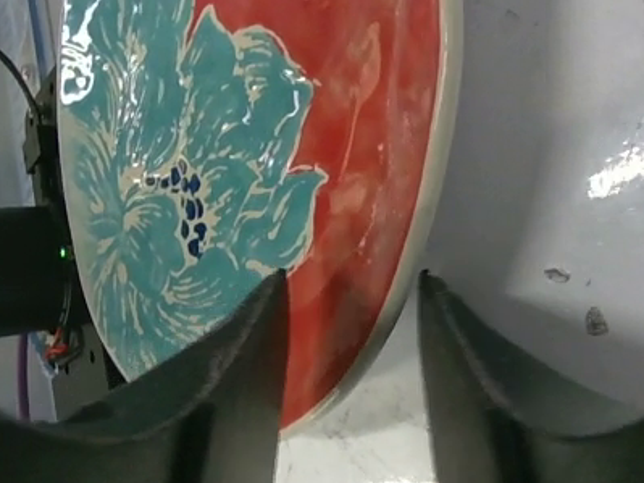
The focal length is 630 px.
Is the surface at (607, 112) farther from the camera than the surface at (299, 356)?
No

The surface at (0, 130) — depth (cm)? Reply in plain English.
The surface at (0, 130) appears at a camera distance of 45 centimeters.

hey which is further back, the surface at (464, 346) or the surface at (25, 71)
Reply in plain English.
Given the surface at (464, 346) and the surface at (25, 71), the farther one from the lens is the surface at (25, 71).

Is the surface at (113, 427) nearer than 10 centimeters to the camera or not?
Yes

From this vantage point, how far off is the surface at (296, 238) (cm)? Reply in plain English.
The surface at (296, 238) sits 17 centimeters from the camera.

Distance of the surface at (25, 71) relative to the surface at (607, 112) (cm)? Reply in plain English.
The surface at (25, 71) lies at a distance from the surface at (607, 112) of about 38 centimeters.

